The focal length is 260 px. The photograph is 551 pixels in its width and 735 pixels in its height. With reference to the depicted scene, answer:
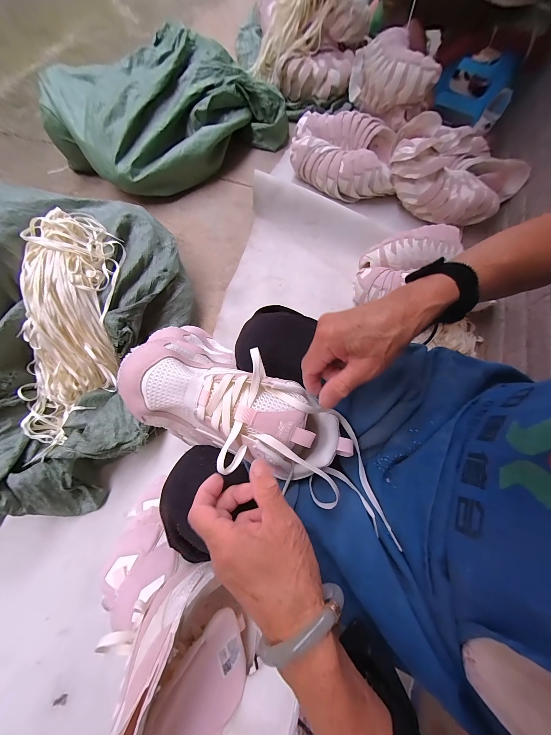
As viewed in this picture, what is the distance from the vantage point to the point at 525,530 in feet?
0.641

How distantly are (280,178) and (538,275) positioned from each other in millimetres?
1147

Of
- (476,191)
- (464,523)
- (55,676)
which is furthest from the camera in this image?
(476,191)

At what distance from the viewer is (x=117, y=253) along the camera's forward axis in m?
0.652

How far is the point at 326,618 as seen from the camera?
0.544 feet

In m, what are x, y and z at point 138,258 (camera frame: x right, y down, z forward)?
(-0.347, -0.276, 0.663)

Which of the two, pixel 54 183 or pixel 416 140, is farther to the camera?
pixel 54 183

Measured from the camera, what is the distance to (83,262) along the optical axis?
597 millimetres

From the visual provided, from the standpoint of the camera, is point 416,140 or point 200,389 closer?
point 200,389

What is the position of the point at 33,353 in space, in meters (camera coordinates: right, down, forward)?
(-0.579, -0.035, 0.627)

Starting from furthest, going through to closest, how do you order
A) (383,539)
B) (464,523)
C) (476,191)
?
(476,191) > (383,539) > (464,523)

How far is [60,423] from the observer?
0.654 meters

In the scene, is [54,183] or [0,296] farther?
[54,183]

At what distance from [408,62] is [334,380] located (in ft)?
4.385

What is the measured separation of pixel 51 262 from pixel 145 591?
2.134 feet

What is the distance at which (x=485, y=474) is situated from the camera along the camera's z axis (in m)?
0.227

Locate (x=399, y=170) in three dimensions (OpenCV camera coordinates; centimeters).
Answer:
(44.3, -70.7, 94.1)

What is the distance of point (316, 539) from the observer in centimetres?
26.2

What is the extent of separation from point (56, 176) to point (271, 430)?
151.2 cm

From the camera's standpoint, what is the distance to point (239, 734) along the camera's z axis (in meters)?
0.245

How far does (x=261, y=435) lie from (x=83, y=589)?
0.700 m

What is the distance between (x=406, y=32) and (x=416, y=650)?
67.79 inches

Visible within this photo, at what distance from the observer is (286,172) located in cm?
108.8
